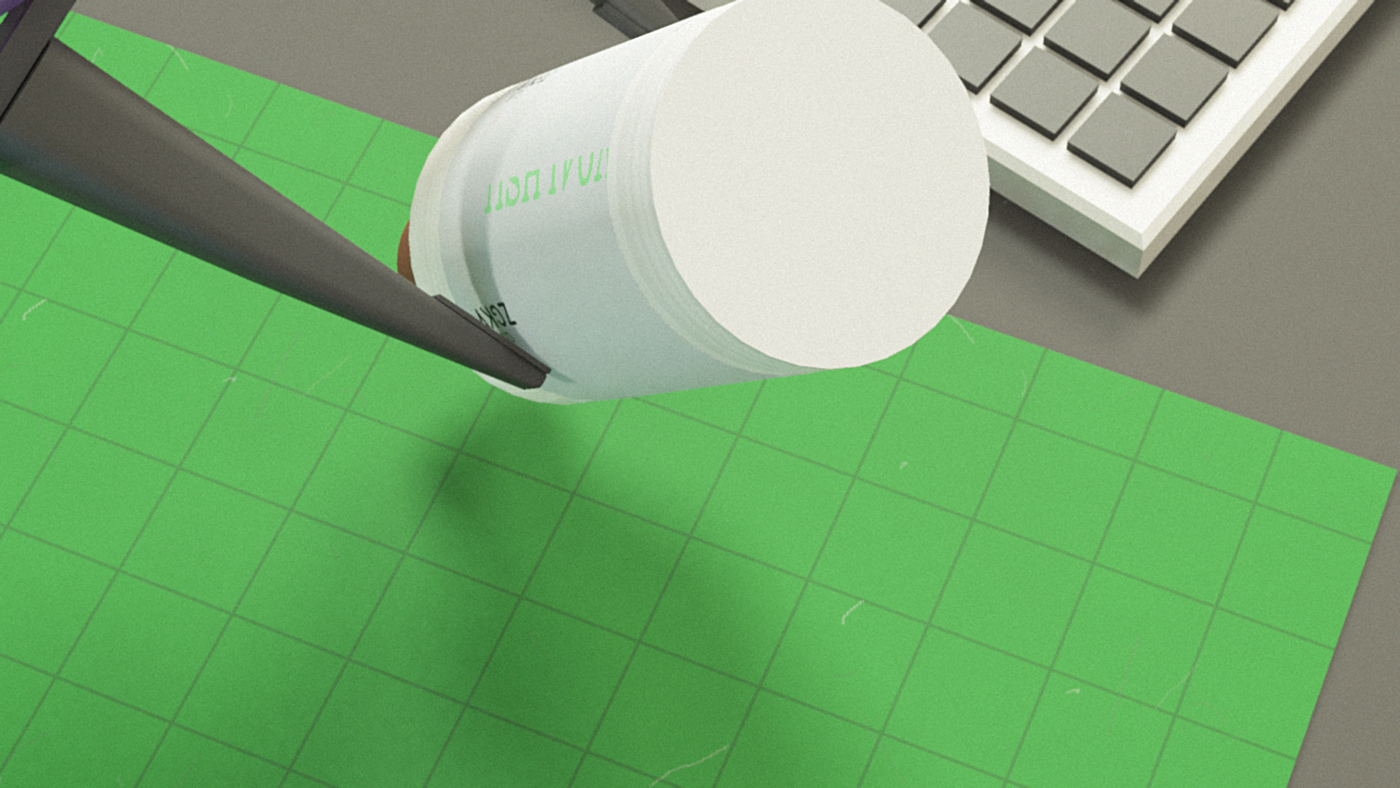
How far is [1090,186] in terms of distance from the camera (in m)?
0.612

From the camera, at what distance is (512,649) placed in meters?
0.574

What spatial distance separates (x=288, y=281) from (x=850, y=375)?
0.150 metres

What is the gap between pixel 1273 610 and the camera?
0.577 meters

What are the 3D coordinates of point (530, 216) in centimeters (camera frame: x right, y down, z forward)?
(-2.7, -2.8, 48.6)

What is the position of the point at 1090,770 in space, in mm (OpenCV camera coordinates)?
(72, 69, 560)

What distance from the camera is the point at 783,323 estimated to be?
45.5 centimetres

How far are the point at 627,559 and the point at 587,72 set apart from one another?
0.127 meters

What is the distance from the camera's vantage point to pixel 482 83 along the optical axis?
2.112ft

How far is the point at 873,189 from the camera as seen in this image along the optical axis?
1.519 feet

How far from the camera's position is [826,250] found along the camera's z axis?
18.06 inches

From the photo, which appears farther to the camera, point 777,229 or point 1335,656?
point 1335,656

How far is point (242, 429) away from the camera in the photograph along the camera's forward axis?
1.965ft

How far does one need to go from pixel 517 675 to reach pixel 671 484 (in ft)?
0.164

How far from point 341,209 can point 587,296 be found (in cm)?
16.0

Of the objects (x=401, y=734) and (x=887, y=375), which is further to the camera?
(x=887, y=375)

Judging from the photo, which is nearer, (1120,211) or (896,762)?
(896,762)
